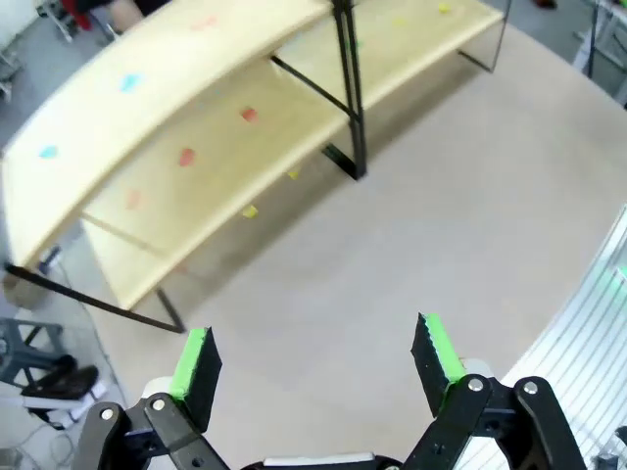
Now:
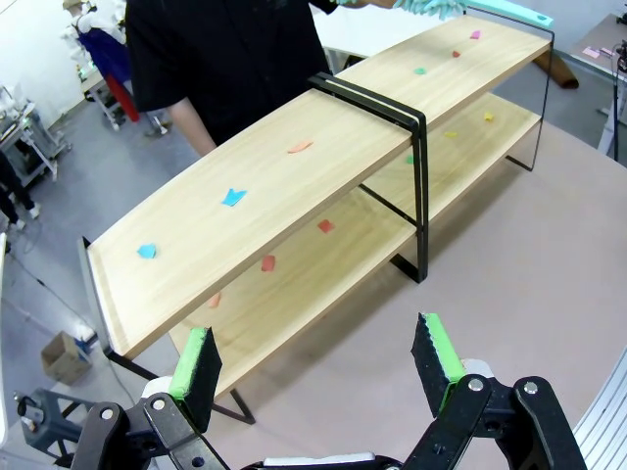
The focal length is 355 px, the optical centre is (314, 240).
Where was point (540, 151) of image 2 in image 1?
[502, 53]
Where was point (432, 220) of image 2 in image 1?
[370, 110]
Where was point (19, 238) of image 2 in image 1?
out of view
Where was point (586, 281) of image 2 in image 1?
[545, 193]
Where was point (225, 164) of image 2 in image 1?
[130, 51]
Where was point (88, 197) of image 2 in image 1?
hidden
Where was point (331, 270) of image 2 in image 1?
[252, 162]
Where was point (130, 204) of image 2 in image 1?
hidden
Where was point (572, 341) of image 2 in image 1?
[526, 255]
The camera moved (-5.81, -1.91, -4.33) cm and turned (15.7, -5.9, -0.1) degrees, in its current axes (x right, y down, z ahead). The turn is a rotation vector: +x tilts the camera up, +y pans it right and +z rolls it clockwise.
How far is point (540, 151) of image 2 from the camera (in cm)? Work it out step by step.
Same point in image 1: (502, 53)
Lens distortion: too large to triangulate
Depth by eye ≈ 75.5 cm
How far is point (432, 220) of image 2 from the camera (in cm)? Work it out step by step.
Same point in image 1: (370, 110)
Lens distortion: too large to triangulate
Depth by eye ≈ 53.2 cm
